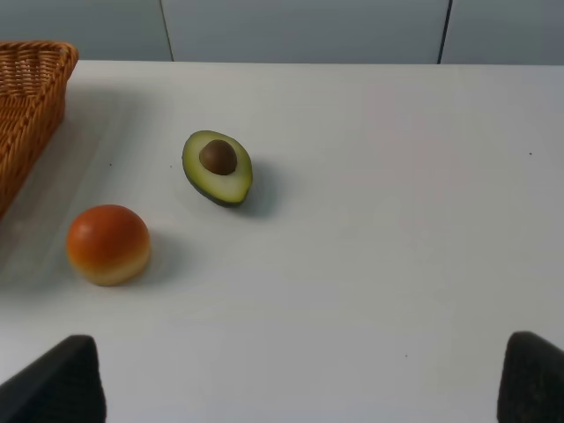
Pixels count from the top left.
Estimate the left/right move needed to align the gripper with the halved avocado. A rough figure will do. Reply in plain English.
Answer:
The sideways correction needed to align the end effector with the halved avocado is 2in left.
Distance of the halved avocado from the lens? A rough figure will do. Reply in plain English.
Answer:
The depth of the halved avocado is 17in.
